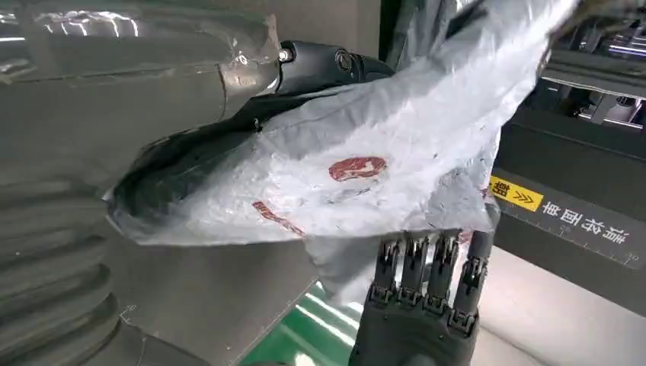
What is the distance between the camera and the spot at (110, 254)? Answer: 8.9 in
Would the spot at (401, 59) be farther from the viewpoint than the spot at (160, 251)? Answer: yep
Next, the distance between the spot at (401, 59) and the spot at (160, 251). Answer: 14.2 in
